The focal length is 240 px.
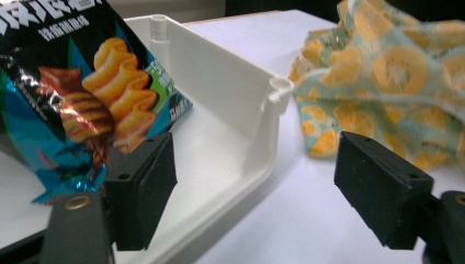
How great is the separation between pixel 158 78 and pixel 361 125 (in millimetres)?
219

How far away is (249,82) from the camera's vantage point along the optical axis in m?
0.215

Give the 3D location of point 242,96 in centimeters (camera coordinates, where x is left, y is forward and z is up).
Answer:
(-1.0, 22.8, 3.4)

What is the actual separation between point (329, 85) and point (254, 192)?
149mm

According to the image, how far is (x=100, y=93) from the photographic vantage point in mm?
179

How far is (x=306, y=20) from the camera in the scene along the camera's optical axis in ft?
1.948

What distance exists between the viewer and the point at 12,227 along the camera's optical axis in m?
0.168

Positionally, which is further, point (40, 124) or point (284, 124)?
point (284, 124)

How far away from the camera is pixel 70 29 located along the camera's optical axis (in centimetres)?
16.8

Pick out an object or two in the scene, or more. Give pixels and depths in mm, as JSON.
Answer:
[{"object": "tray wall", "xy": [230, 93], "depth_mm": 238}, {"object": "chip bag", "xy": [82, 93], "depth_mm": 171}]

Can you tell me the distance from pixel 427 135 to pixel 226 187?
20.1 centimetres

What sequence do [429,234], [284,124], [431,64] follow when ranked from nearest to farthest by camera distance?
[429,234]
[431,64]
[284,124]

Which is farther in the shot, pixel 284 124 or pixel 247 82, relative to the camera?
pixel 284 124

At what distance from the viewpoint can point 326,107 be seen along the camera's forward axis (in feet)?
0.927

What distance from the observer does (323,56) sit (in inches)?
11.36

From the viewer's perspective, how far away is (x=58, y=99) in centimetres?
15.9

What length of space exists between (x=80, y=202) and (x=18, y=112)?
131 millimetres

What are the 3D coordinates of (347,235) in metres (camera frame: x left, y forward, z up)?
(-0.092, 0.188, -0.082)
